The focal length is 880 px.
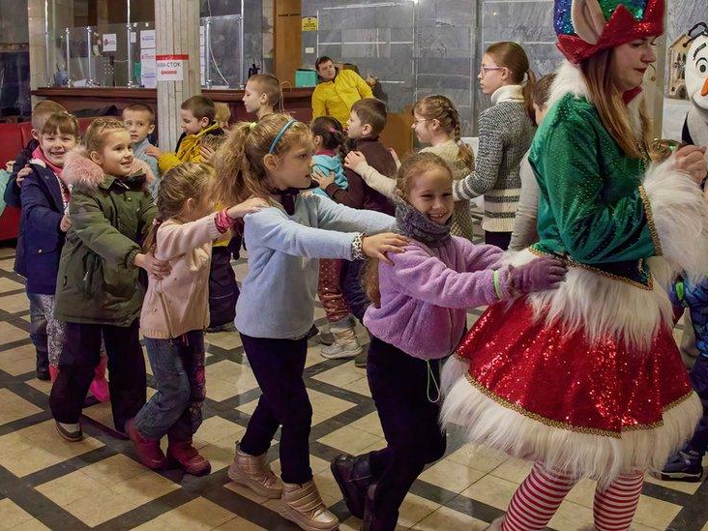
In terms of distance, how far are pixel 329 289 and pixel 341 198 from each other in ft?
1.83

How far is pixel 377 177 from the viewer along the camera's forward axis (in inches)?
161

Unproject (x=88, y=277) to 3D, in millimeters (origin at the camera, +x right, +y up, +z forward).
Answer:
(-979, -43, 3322)

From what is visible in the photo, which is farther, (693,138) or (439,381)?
(693,138)

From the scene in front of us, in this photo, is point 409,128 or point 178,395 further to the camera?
point 409,128

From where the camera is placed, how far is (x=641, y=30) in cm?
199

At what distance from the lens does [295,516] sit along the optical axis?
9.29 ft

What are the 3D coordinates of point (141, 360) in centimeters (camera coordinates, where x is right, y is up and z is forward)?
(-84, -37, 354)

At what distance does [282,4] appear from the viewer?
42.8 ft

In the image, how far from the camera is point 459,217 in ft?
13.2

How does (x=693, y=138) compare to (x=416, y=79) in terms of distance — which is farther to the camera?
(x=416, y=79)

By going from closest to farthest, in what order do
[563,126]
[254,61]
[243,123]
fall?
[563,126], [243,123], [254,61]

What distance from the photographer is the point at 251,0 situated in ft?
42.6

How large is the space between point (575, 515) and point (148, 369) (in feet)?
7.69

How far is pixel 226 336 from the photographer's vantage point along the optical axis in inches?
196

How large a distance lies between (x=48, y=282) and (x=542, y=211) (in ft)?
8.13

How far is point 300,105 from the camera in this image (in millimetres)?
10776

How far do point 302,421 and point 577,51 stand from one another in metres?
1.36

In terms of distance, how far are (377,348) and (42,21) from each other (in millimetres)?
13414

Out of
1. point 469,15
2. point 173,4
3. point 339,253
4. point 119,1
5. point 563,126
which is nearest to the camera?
point 563,126

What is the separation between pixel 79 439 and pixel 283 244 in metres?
1.63

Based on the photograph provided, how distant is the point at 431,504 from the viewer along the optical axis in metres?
2.98

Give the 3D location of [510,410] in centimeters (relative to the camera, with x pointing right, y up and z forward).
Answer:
(36, -33, 201)
